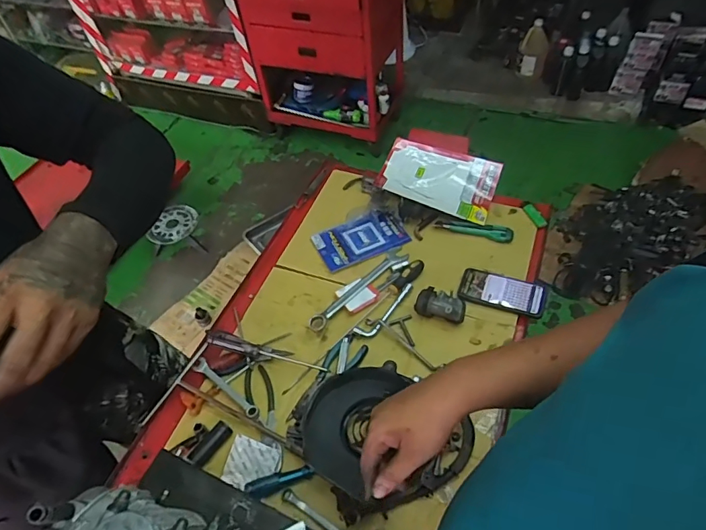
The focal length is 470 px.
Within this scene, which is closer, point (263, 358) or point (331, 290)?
point (263, 358)

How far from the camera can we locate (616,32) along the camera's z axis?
229.3 cm

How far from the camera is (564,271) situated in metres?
1.811

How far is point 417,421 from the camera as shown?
0.492 meters

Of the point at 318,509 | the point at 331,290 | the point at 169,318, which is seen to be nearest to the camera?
the point at 318,509

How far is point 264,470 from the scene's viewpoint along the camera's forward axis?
0.771 meters

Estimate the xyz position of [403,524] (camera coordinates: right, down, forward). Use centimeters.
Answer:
(7.5, 39.1, 70.9)

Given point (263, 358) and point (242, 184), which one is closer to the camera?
point (263, 358)

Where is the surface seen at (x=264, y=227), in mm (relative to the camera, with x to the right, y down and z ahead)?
(-383, -162, 2043)

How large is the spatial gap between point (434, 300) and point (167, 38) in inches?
87.20

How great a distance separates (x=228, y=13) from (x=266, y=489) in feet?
6.626

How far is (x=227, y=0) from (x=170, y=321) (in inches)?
53.74

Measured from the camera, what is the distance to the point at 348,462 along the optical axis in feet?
2.428

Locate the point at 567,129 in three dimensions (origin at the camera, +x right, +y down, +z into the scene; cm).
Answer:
(112.2, -70.8, 246.3)

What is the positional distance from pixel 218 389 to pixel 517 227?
728mm

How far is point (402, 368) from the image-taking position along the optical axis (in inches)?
34.70

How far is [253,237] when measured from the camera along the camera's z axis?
201.9cm

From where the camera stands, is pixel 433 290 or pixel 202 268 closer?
pixel 433 290

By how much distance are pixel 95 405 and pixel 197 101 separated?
2165 mm

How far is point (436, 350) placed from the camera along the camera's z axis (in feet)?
2.943

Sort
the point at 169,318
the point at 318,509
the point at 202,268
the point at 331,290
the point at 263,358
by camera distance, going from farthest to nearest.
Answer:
the point at 202,268 → the point at 169,318 → the point at 331,290 → the point at 263,358 → the point at 318,509

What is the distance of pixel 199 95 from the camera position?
252.1 centimetres

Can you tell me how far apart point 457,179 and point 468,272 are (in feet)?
0.764
